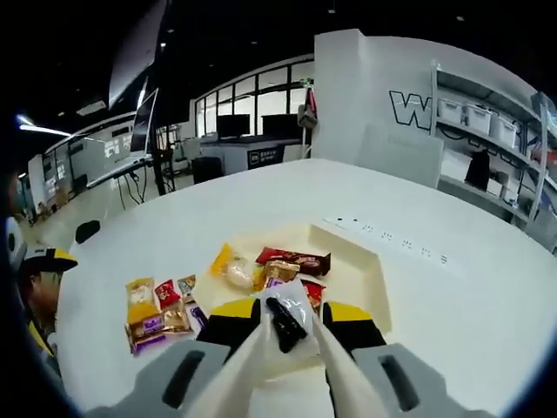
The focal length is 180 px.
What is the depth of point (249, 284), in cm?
19.2
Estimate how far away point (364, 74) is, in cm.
170.2
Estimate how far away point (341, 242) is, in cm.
24.9
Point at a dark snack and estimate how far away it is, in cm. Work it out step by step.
Location: (312, 265)
Edge pixels: (258, 258), (330, 265)
Size in pixels = sqrt((330 - 258)^2 + (265 - 258)^2) = 72 px
Physical size ≈ 9.3 cm
Depth = focal length * physical size / size in pixels = 180 * 9.3 / 72 = 23.3 cm
